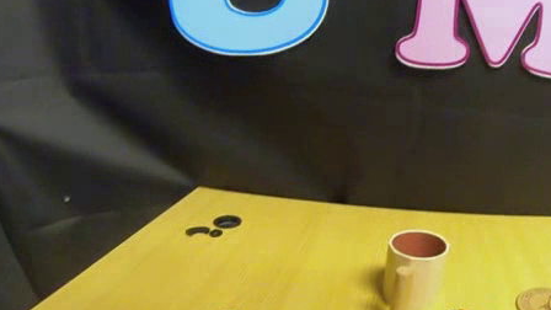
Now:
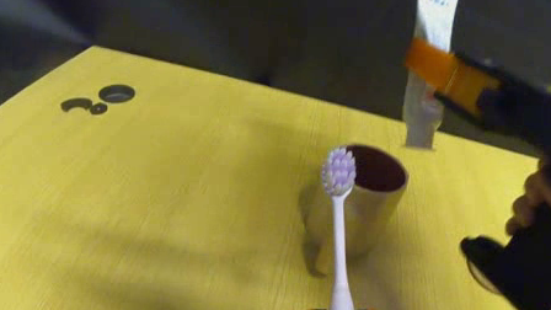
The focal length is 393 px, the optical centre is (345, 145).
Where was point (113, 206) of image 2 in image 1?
[238, 297]
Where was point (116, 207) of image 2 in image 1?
[240, 298]
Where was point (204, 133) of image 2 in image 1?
[300, 243]
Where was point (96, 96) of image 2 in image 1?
[211, 224]
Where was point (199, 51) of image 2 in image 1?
[285, 181]
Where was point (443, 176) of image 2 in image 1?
[497, 248]
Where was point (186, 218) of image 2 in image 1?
[294, 301]
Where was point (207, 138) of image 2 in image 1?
[302, 246]
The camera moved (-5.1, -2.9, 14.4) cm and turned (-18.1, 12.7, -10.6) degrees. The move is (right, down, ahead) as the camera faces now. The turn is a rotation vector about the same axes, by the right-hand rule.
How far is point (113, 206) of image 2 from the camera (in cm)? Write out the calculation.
Match in image 1: (238, 297)
Lens distortion: too large to triangulate
Depth by eye ≈ 34.1 cm
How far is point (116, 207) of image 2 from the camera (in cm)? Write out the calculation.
Match in image 1: (240, 298)
Lens distortion: too large to triangulate
Depth by eye ≈ 34.0 cm
